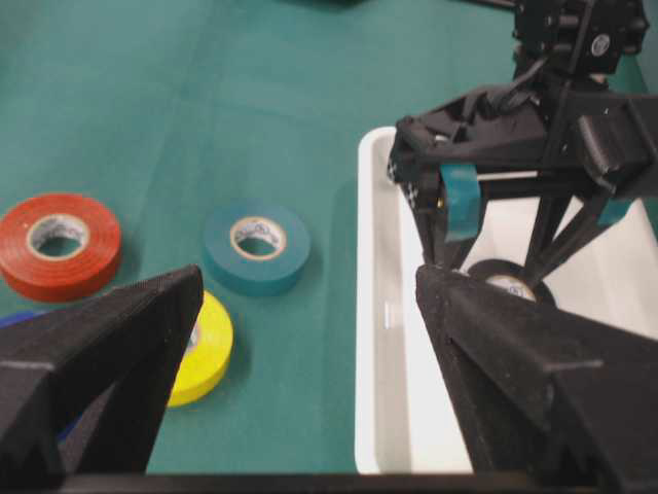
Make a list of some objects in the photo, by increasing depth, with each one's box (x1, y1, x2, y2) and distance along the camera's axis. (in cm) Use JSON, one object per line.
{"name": "teal tape roll", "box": [441, 163, 481, 242], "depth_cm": 32.5}
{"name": "teal tape roll", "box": [598, 200, 632, 226], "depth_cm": 32.5}
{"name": "yellow tape roll", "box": [168, 291, 233, 407], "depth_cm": 37.3}
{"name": "red tape roll", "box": [0, 193, 121, 303], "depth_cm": 38.8}
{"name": "white tray", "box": [355, 128, 658, 473], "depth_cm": 39.2}
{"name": "blue tape roll", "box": [205, 200, 310, 295], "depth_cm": 41.8}

